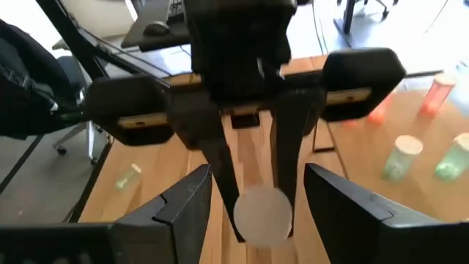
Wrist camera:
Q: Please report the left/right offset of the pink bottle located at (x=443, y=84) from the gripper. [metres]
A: right: 0.275
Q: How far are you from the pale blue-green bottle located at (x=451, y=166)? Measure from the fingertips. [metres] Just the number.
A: 0.300
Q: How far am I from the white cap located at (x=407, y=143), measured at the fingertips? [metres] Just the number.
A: 0.243
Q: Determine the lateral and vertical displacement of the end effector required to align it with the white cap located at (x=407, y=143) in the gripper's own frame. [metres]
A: right: 0.182, down: 0.051
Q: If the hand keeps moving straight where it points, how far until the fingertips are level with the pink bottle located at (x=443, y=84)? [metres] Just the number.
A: 0.236
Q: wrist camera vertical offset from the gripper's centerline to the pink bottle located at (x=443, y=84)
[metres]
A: up: 0.002
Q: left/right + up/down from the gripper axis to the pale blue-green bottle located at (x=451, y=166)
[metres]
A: right: 0.244, down: 0.082
